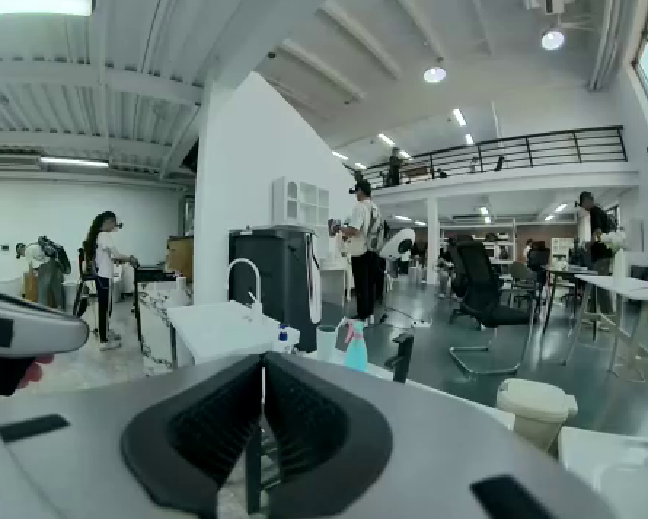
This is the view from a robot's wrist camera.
If you measured straight from the point at (x=232, y=98) to the point at (x=412, y=270) with a ruler, what would you get?
I get 503 centimetres.
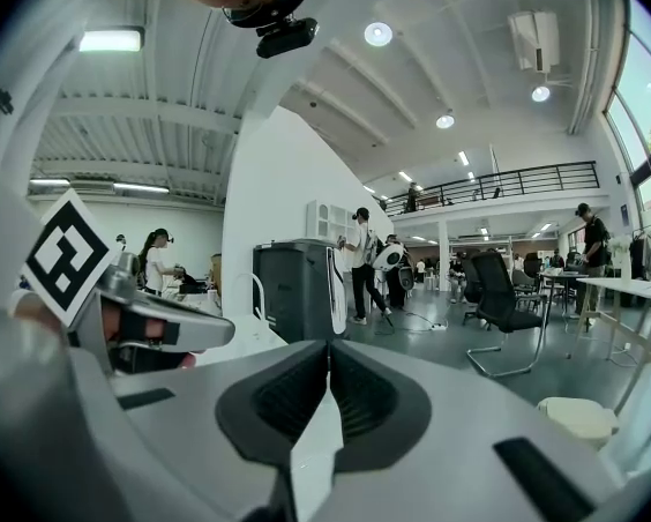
If you measured straight from the point at (x=444, y=159) to the point at (x=357, y=255) with a ruler, what would you get?
I get 529 centimetres.
